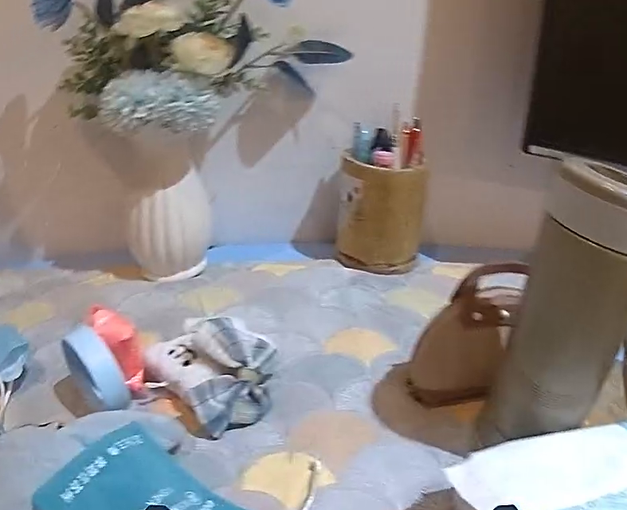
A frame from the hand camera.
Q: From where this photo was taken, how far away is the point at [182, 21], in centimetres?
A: 39.4 cm.
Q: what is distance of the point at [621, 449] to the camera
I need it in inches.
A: 9.0 in.
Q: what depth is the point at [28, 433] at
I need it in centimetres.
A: 22.8 cm.
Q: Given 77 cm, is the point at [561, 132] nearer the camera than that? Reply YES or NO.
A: YES.
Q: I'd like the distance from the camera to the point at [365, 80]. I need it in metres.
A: 0.509 m.
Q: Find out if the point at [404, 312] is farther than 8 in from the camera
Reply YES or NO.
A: YES.
